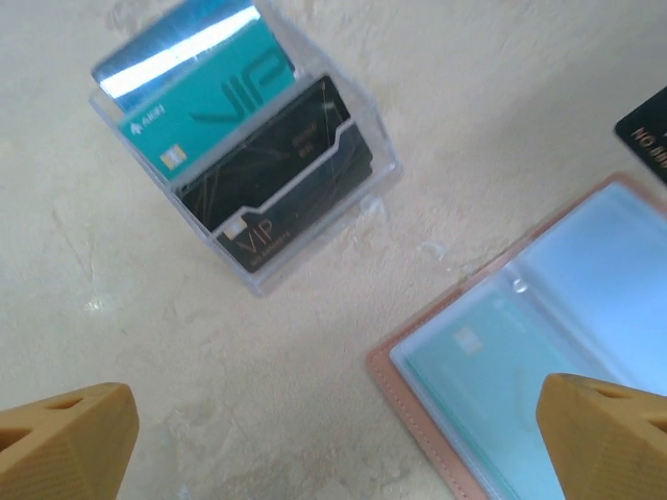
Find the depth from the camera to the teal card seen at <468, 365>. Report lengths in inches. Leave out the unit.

6.9

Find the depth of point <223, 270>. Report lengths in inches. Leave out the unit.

8.8

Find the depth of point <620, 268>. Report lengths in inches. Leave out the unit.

7.2

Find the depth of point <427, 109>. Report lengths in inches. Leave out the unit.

9.4

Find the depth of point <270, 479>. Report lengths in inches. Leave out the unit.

7.2

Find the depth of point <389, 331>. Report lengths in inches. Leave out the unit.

7.8

